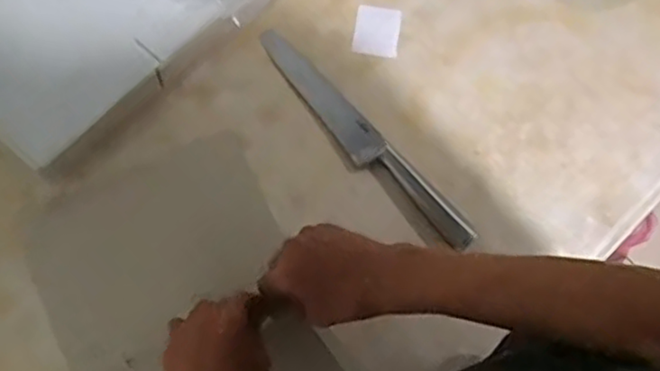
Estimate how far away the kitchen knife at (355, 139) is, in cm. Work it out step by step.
Opposite edges: (260, 38), (468, 247)
Real size parallel to the image plane ≈ 31.7 cm
Size in the image = √((468 - 260)² + (247 - 38)²) = 295 px
Focal length ≈ 680 px
Depth = focal length · real size / size in the image = 680 · 31.7 / 295 = 73.1 cm
